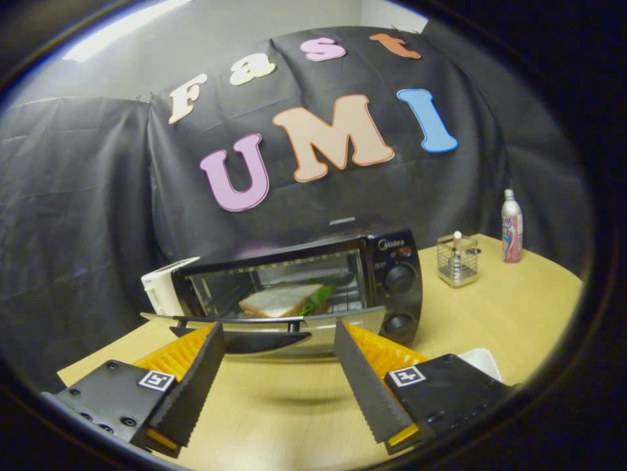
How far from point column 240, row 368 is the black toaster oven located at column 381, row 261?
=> approx. 28.9cm
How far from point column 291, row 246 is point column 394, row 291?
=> approx. 13.4cm
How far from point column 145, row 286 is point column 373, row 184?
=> approx. 80.9cm
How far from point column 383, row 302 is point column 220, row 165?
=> approx. 81.1cm
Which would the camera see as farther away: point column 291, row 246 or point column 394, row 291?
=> point column 291, row 246
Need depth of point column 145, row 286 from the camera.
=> approx. 46.8cm
